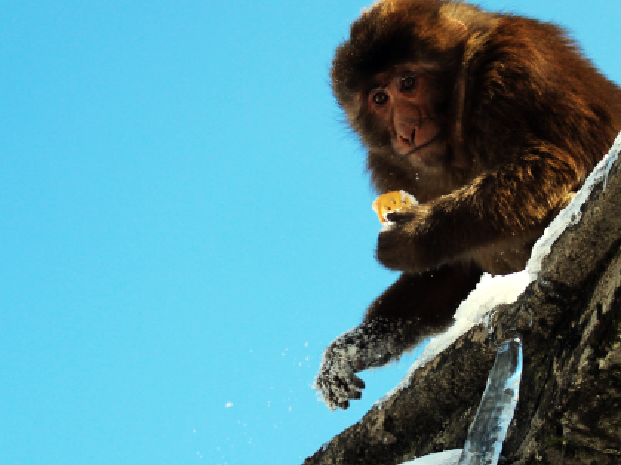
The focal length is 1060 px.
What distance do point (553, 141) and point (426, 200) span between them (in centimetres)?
109

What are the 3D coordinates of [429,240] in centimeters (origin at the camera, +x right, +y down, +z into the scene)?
(45, 3, 403)

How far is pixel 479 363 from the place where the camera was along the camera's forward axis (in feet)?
9.50

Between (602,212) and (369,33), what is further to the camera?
(369,33)

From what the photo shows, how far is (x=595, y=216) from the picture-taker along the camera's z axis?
8.06ft

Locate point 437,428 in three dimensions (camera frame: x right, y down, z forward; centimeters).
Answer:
(38, 58, 317)

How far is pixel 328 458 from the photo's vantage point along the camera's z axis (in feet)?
11.5

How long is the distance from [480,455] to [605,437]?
0.32 meters

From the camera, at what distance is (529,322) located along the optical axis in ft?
8.63

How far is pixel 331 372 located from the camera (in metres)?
4.84

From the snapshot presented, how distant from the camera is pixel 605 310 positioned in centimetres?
239

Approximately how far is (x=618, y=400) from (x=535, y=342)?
277 millimetres

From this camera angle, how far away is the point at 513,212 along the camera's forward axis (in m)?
3.99

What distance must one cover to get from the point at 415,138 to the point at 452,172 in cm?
23

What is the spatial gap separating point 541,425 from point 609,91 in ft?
8.04

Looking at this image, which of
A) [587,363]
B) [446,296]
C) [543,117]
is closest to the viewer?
[587,363]

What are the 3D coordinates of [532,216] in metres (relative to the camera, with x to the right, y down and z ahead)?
(0.83, -0.06, 4.01)

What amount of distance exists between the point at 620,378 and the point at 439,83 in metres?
2.55

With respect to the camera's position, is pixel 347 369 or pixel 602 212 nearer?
pixel 602 212

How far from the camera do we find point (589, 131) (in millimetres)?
4225

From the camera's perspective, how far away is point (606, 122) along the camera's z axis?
4325 millimetres

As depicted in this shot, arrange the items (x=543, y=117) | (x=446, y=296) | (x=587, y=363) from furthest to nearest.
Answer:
(x=446, y=296) > (x=543, y=117) > (x=587, y=363)

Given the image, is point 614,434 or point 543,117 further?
point 543,117
